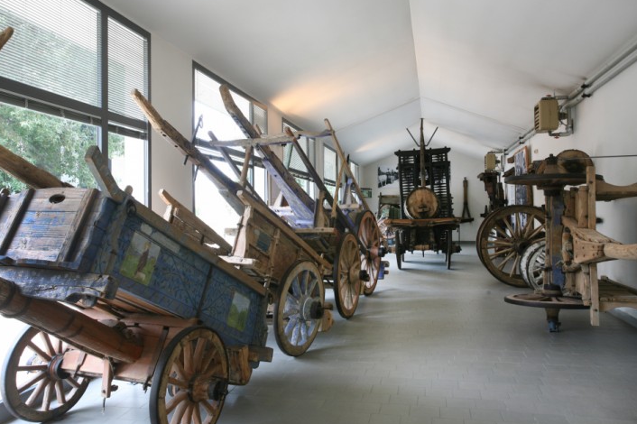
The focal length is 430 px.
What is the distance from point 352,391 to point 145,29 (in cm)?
367

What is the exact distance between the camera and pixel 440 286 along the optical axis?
6656 millimetres

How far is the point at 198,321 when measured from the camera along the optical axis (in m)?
2.17

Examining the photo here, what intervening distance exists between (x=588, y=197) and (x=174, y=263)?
3231 millimetres

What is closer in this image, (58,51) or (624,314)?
(58,51)

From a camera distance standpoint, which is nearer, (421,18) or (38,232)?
(38,232)

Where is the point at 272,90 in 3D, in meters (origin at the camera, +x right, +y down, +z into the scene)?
(-0.72, -1.89, 6.71)

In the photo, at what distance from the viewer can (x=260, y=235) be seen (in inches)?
120

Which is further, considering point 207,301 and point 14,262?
point 207,301

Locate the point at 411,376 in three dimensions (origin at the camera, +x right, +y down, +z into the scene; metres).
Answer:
(0.65, 1.14, 3.00)

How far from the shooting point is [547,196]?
4079 millimetres

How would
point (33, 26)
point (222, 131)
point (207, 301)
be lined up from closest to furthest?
point (207, 301), point (33, 26), point (222, 131)

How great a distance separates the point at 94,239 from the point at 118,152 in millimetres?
2461

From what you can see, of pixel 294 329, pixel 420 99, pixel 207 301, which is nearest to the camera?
pixel 207 301

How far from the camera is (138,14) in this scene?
3.89 m

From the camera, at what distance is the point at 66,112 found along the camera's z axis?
3.20 metres

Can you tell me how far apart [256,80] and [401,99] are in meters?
5.28

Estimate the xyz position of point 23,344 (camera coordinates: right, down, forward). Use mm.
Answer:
(-1570, 704, 2294)

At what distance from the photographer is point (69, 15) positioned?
10.6ft

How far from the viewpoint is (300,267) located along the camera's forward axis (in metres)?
3.32

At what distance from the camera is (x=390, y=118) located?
1175 centimetres

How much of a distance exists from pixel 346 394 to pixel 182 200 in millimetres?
2704

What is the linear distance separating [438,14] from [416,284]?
3954 mm
